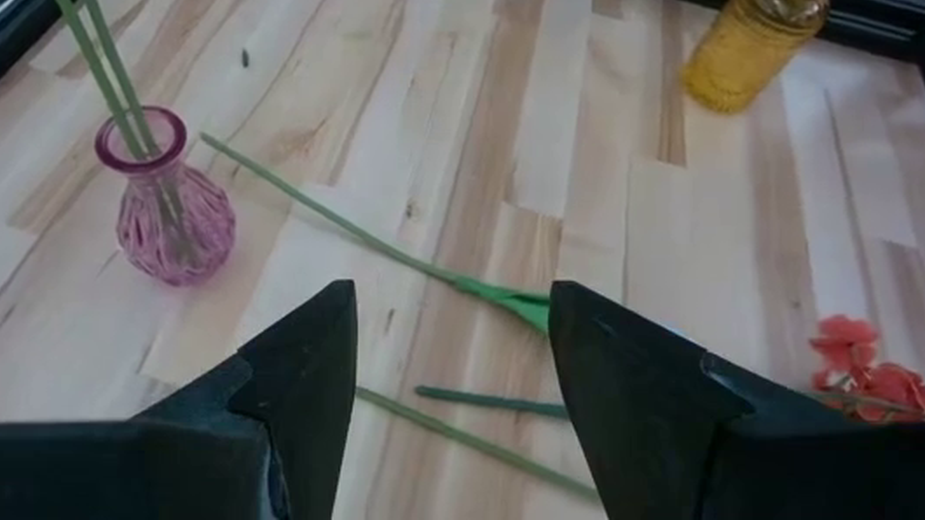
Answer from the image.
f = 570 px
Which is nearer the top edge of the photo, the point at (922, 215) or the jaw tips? the point at (922, 215)
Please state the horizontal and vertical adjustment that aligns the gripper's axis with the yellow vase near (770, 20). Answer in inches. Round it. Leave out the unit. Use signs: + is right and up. (10, 2)
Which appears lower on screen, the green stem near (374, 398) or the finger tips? the green stem near (374, 398)
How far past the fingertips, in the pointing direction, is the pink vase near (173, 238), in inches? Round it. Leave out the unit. 7
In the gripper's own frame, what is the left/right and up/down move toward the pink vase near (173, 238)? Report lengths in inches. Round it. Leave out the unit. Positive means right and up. (-5, -2)
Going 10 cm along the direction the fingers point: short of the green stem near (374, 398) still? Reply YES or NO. YES
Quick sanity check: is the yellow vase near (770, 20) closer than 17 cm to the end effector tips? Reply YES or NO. NO
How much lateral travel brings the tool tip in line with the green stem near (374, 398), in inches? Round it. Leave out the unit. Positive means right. -1
